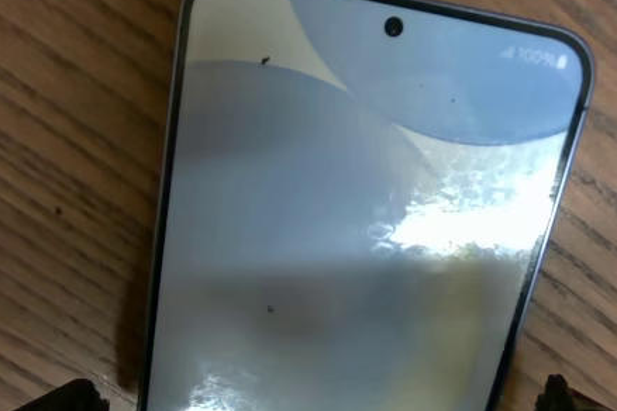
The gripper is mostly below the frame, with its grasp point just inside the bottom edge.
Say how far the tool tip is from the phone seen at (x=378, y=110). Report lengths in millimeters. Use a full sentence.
The phone seen at (x=378, y=110) lies roughly 60 mm from the fingertips.
